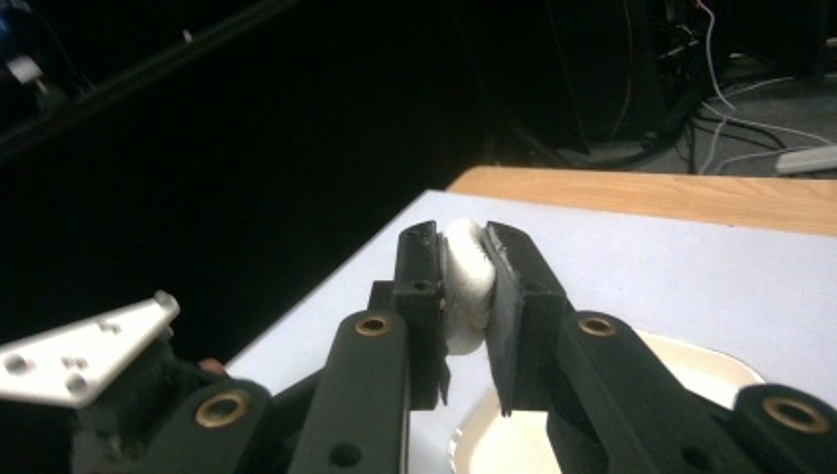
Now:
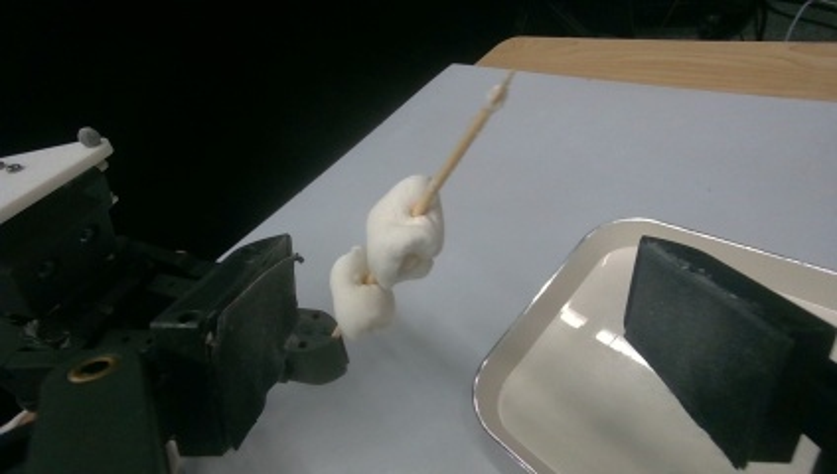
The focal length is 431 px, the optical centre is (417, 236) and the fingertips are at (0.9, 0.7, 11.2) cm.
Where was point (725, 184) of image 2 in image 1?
[630, 284]
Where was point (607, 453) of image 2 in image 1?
out of view
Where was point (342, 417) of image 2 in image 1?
out of view
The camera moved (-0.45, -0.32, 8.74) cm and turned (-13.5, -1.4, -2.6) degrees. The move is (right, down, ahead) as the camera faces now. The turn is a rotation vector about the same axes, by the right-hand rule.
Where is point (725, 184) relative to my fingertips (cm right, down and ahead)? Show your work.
Match in image 1: (630, 284)
Lens distortion: small
With the camera's turn undone = (630, 284) rotated by (13.5, 1.4, 2.6) degrees = (643, 192)
Shift in x = 643 - 725 = -82 px
Pixels from centre = 643 - 417 = 226 px
Depth = (focal length * move right - pixels from centre * move ahead) / shift = (431 * (-0.45) - 226 * 8.74) / (-82) = (-193.95 - 1975.24) / (-82) = -2169.19 / (-82) = 26.5 cm
Right of the camera: about 19.1 cm
Down from the camera: about -3.2 cm
Offset = (right, down, depth) - fingertips = (19.1, -3.2, 26.5) - (0.9, 0.7, 11.2) = (18.2, -3.9, 15.3) cm
Would the fingertips close on that exact spot? no
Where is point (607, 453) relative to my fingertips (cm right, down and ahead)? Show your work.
Match in image 1: out of view, so can't triangulate
Estimated depth: about 19.3 cm
Right of the camera = (x - centre x) * depth / focal length = (607 - 417) * 19.3 / 431 = 8.5 cm
Down from the camera = (y - centre y) * depth / focal length = (453 - 236) * 19.3 / 431 = 9.7 cm
Offset = (right, down, depth) - fingertips = (8.5, 9.7, 19.3) - (0.9, 0.7, 11.2) = (7.6, 9.0, 8.1) cm
Would the fingertips close on that exact spot? no
